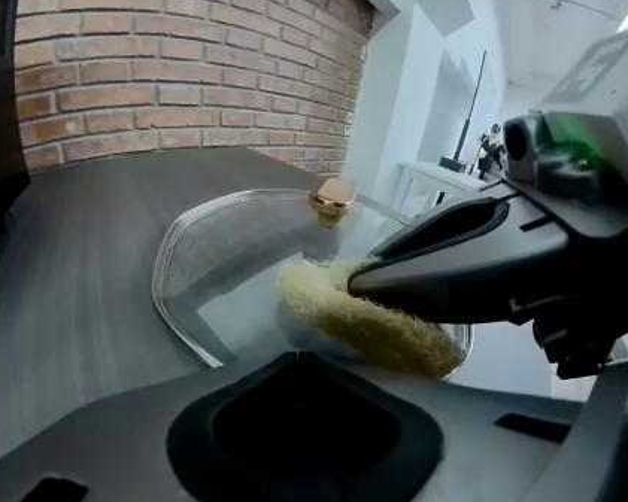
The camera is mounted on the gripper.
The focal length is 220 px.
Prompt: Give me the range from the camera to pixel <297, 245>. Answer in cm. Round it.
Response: About 23 cm

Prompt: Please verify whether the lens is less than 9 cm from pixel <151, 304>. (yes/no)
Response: No

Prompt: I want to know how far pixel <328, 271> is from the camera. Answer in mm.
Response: About 131 mm

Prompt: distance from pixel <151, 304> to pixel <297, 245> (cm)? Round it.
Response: About 15 cm

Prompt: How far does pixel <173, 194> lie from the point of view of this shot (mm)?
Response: About 286 mm

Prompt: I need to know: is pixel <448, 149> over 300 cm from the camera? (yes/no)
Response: No

